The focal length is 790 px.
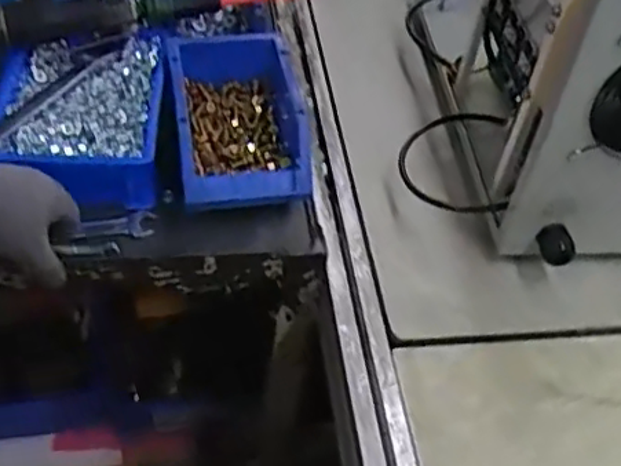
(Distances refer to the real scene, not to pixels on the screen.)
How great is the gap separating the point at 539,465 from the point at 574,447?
0.108 feet

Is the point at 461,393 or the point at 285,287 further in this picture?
the point at 285,287

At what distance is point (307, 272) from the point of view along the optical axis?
0.673 m

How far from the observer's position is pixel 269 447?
889 mm

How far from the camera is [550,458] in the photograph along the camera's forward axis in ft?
1.912

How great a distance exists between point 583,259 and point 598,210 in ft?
0.195

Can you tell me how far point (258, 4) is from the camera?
72.9cm

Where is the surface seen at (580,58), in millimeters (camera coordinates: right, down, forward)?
(181, -117, 537)

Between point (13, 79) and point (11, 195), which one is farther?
point (13, 79)

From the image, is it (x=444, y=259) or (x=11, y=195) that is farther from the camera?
(x=444, y=259)

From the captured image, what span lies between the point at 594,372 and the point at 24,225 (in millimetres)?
453

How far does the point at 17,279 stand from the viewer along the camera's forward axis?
2.104 ft

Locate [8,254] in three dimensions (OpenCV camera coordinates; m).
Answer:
(-0.233, 0.016, 0.604)

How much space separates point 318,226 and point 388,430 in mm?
179

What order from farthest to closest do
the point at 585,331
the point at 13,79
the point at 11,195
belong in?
the point at 13,79, the point at 585,331, the point at 11,195

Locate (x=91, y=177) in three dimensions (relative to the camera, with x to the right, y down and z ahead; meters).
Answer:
(-0.184, -0.047, 0.661)

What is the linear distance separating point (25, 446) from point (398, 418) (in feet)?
1.786

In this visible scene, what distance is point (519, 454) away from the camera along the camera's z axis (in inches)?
22.99

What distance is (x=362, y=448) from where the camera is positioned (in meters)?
0.573

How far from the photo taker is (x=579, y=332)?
65.7 centimetres

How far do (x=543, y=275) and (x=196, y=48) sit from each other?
1.205 ft

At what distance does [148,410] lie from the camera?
94.1 centimetres

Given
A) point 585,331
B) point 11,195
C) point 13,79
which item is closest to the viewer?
point 11,195
